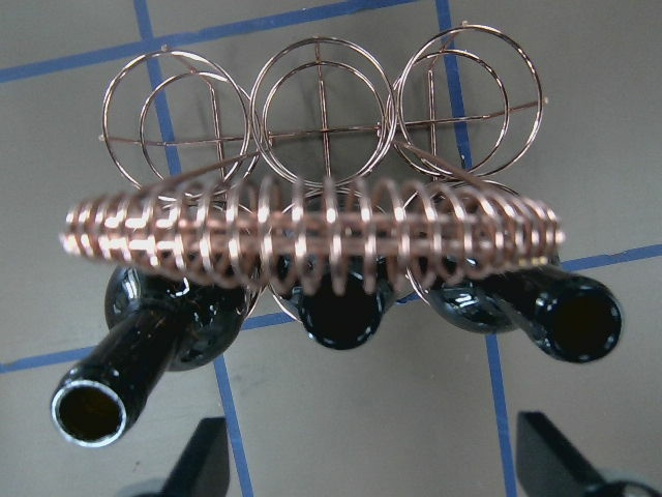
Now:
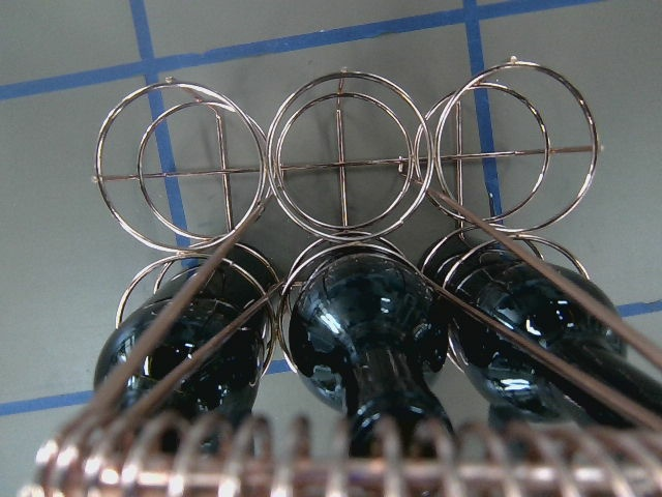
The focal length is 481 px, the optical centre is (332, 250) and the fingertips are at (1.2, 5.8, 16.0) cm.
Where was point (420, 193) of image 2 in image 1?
[386, 144]
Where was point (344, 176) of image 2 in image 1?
[328, 141]
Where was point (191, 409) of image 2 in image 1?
[189, 319]
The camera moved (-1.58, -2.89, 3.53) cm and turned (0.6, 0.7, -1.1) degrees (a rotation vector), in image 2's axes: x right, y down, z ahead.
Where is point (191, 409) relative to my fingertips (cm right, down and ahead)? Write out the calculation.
Same point in image 1: (189, 319)
Lens distortion: small
Without the rotation = (189, 319) rotated by (-0.6, -0.7, 1.1) degrees = (181, 322)
Disparity in y = 322 - 409 = -87 px
Pixels from centre = 322 - 250 = 72 px
Depth = (focal length * move down - pixels from centre * move ahead) / disparity = (481 * (-2.89) - 72 * 3.53) / (-87) = (-1390.09 - 254.16) / (-87) = -1644.25 / (-87) = 18.9 cm
Right of the camera = (x - centre x) * depth / focal length = (191 - 332) * 18.9 / 481 = -5.5 cm
Down from the camera = (y - centre y) * depth / focal length = (409 - 250) * 18.9 / 481 = 6.2 cm
From the fingertips = (right, down, depth) - fingertips = (-5.5, 6.2, 18.9) - (1.2, 5.8, 16.0) = (-6.7, 0.4, 2.9) cm
Between the fingers? no
